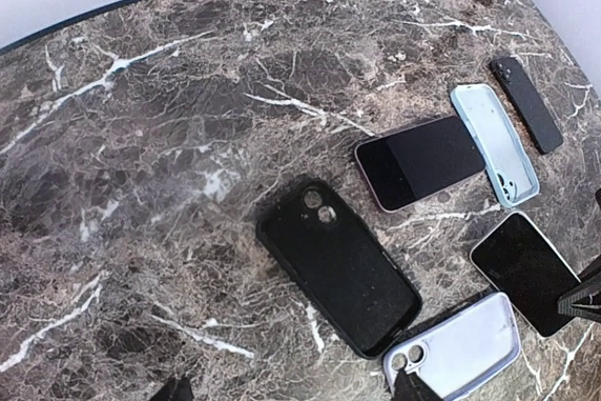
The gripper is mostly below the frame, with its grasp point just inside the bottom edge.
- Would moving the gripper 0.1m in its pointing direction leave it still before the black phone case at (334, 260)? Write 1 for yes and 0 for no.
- 1
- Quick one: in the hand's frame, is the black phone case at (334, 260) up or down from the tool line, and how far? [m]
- 0.074m down
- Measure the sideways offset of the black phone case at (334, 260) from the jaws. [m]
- 0.037m to the right
